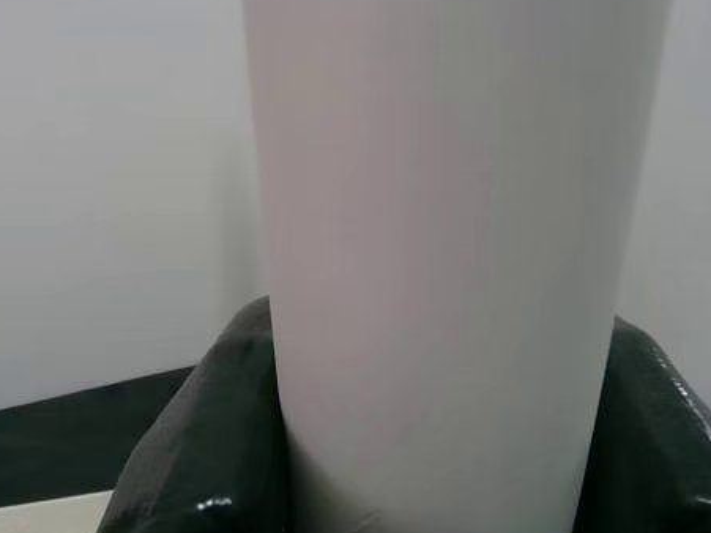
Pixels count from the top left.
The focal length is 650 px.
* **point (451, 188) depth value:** 52 mm
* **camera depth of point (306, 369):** 61 mm
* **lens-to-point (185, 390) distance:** 66 mm
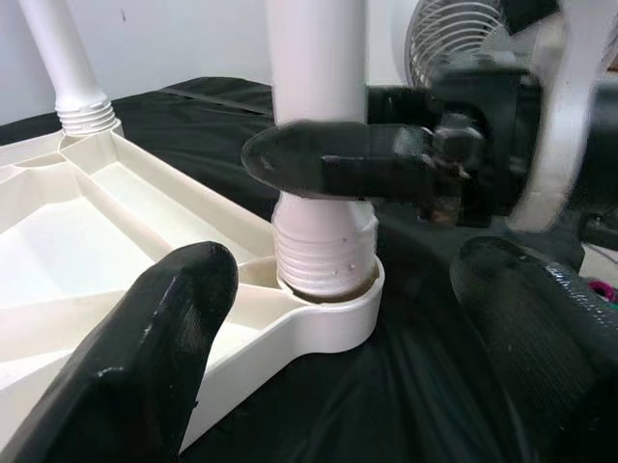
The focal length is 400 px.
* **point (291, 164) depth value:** 132 mm
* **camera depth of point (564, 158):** 105 mm
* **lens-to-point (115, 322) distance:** 63 mm
